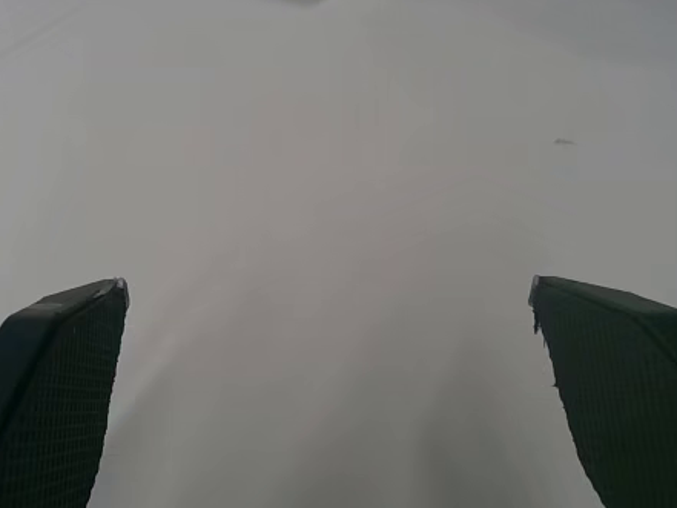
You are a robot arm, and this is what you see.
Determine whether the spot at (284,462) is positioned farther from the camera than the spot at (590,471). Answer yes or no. Yes.
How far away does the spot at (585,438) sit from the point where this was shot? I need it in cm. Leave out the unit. 9.1
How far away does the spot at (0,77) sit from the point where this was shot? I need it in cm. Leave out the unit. 25.7
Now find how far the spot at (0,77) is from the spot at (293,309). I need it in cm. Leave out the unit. 18.9
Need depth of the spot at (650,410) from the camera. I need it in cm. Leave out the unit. 7.5
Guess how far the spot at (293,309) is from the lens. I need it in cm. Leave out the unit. 17.1
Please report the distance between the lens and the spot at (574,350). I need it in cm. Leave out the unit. 9.3
